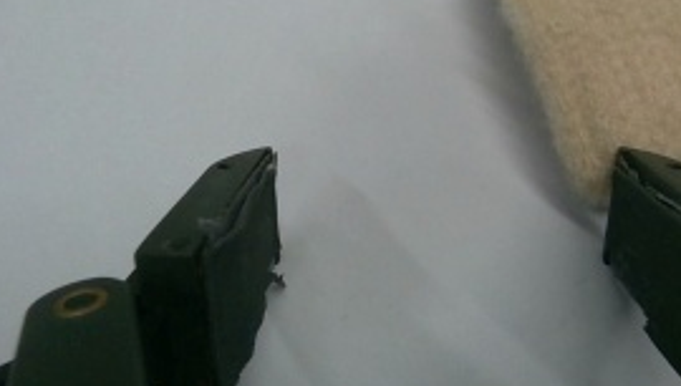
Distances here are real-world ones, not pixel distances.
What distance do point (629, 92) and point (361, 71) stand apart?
5.9 centimetres

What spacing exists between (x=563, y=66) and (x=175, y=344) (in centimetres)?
8.8

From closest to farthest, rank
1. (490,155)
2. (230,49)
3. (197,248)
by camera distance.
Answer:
1. (197,248)
2. (490,155)
3. (230,49)

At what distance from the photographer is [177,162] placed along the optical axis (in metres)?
0.12

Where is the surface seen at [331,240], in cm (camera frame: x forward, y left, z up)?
(11.2, 0.1, -0.9)

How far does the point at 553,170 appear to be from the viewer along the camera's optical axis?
0.373 ft

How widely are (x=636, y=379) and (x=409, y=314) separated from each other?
0.138 feet

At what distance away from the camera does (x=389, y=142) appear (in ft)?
0.40

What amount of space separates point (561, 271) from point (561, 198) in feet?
0.05

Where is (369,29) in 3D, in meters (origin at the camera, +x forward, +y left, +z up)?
(0.135, -0.007, 0.041)

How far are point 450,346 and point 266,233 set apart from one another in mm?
40

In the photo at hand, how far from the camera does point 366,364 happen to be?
0.10m

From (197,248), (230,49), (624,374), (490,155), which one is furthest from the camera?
(230,49)

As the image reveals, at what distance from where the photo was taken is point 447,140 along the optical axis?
0.392 feet

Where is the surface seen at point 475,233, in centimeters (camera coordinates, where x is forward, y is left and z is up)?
(10.9, -2.7, -0.8)

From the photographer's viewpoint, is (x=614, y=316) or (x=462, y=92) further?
(x=462, y=92)

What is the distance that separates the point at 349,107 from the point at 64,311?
7.6 centimetres

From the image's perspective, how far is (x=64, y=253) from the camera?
0.384 feet

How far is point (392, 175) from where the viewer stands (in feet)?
0.38

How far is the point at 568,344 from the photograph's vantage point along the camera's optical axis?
0.10 metres

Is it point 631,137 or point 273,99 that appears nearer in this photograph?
point 631,137

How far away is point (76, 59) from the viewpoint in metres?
0.14
